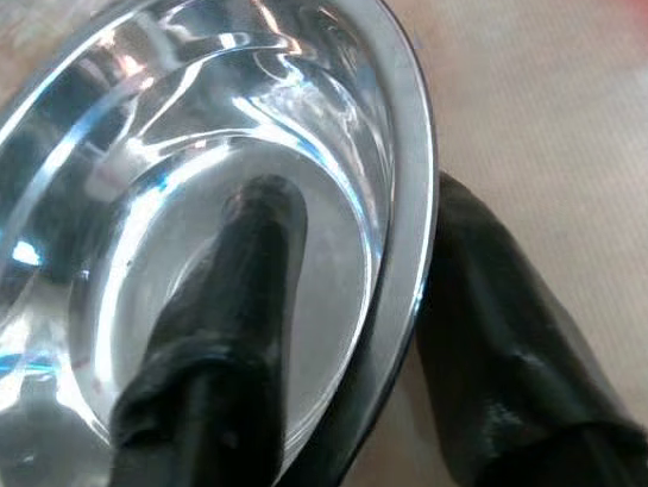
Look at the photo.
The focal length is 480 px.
What's the camera depth reading for point [460, 54]?
a) 0.06 m
b) 0.12 m
c) 0.24 m
b
At what distance from the camera does point [584, 83] appear?
a) 0.22 m
b) 0.11 m
c) 0.05 m
d) 0.02 m
b
between point [583, 97] and point [402, 218] which is further from camera
a) point [583, 97]
b) point [402, 218]
a
Looking at this photo, what's the depth of point [92, 343]?
a) 0.03 m
b) 0.07 m
c) 0.15 m
c
